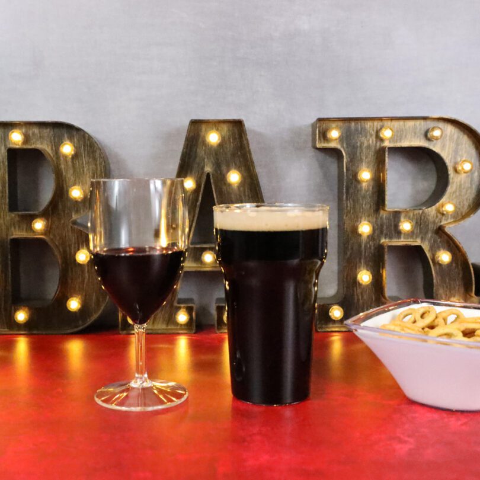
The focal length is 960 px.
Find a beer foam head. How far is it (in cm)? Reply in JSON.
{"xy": [270, 218], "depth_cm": 70.8}
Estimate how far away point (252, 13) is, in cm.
96.1
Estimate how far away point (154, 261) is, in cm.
71.6
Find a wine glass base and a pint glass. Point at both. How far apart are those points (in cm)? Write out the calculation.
Wine glass base: pixel (141, 395), depth ≈ 73.2 cm
Pint glass: pixel (270, 296), depth ≈ 71.2 cm
Difference in the image plane ≈ 12.4 cm
Depth difference = 73.2 − 71.2 = 2.0 cm
Total distance = √(difference in the image plane² + depth difference²) = √(12.4² + 2.0²) = 12.6 cm
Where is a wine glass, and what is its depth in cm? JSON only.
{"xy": [138, 271], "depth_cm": 71.2}
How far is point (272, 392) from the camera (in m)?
0.722
